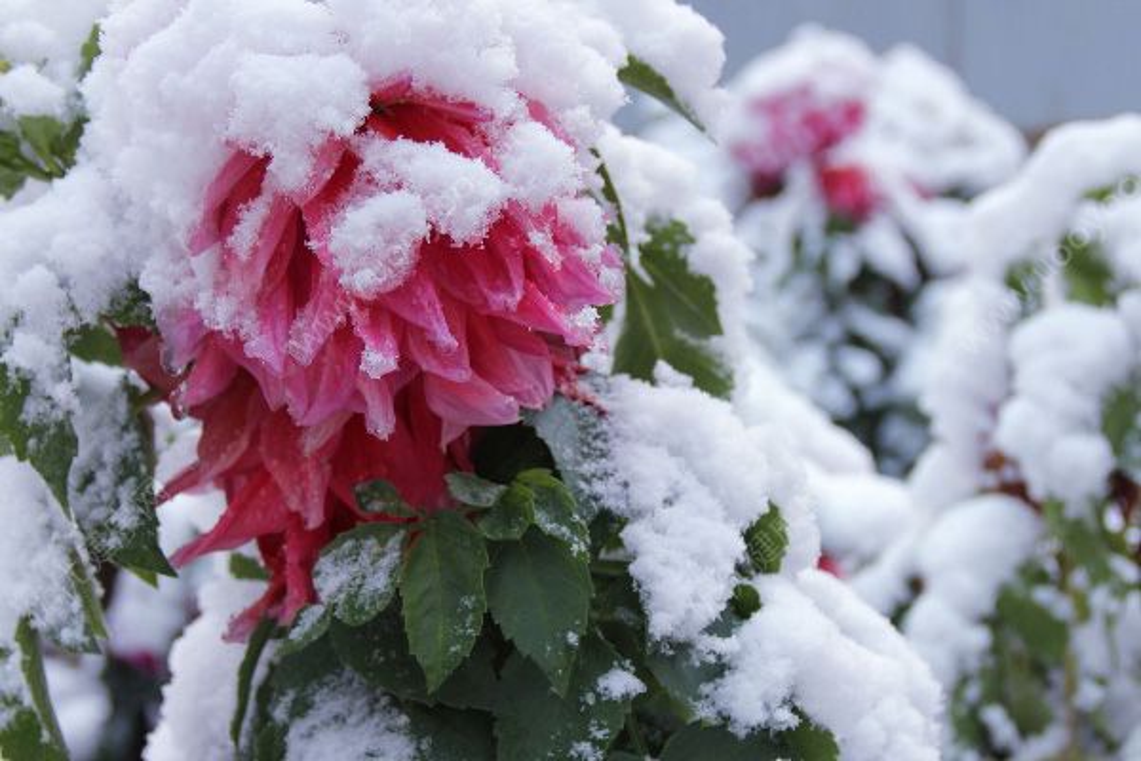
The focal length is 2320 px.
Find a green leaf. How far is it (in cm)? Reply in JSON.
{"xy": [116, 476], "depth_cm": 68.6}
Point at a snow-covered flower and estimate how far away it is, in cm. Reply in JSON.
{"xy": [375, 314], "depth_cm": 62.3}
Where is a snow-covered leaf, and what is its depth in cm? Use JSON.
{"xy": [444, 594], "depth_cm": 63.9}
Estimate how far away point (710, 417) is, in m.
0.718
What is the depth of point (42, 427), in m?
0.660
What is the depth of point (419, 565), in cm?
64.6
